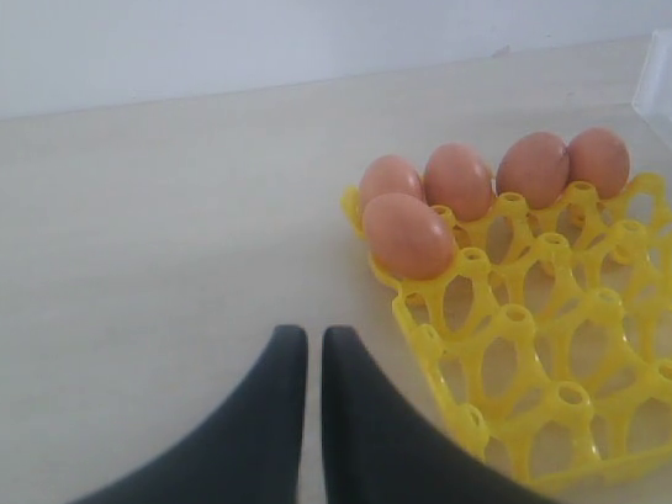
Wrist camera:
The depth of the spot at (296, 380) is 0.094m.
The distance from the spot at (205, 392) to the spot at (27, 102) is 0.280m.
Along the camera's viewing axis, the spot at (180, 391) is 0.223m out.
